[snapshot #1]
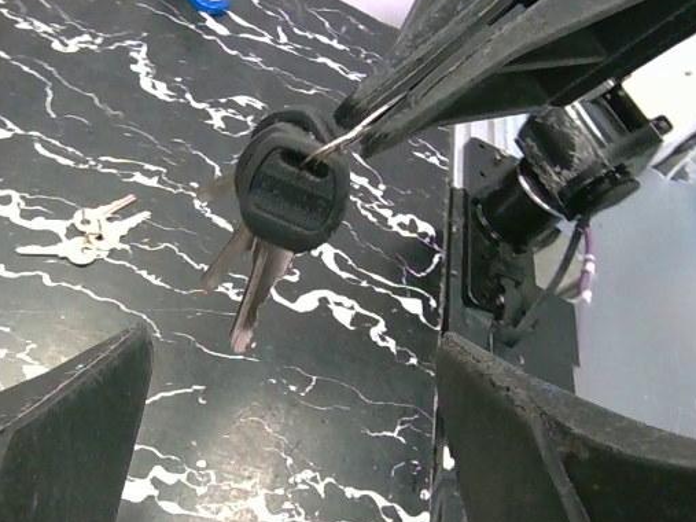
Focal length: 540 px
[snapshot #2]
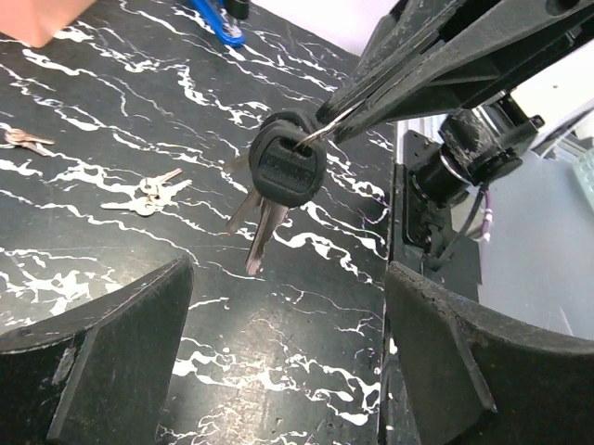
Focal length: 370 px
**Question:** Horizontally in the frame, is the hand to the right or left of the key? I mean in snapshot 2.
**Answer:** right

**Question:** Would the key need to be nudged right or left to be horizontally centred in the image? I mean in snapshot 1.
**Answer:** right

